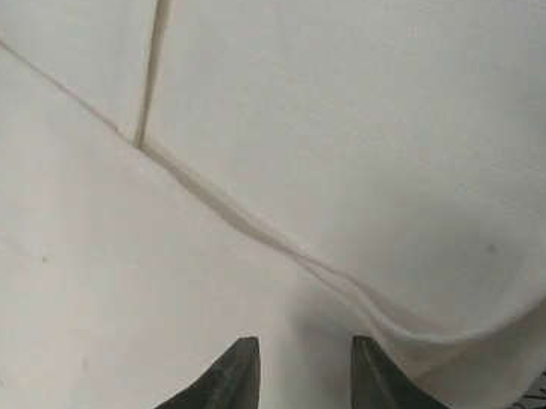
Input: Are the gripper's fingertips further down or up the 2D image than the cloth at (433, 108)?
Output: down
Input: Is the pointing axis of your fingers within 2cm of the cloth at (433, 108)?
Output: no
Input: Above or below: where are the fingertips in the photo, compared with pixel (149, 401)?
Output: above
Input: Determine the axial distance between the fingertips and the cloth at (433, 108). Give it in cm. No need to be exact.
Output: 3
